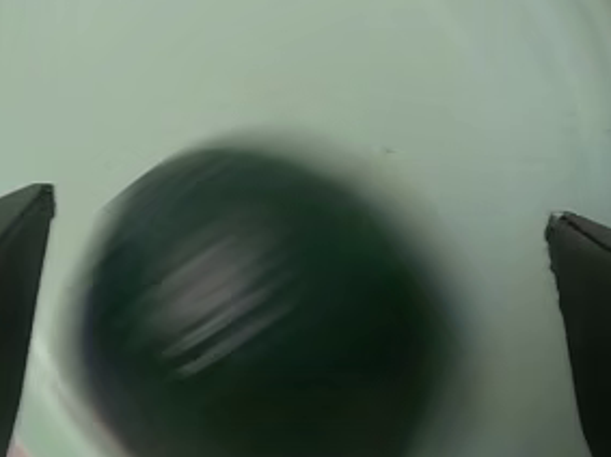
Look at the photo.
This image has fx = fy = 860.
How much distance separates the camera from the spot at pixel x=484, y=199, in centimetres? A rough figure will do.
About 15 cm
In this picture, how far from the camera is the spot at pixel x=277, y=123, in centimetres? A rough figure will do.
About 17 cm
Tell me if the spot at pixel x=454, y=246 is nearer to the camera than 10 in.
Yes
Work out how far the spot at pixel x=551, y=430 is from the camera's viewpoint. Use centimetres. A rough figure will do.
About 15 cm
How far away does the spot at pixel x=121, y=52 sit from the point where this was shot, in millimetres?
About 185 mm
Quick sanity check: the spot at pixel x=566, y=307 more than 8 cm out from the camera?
Yes
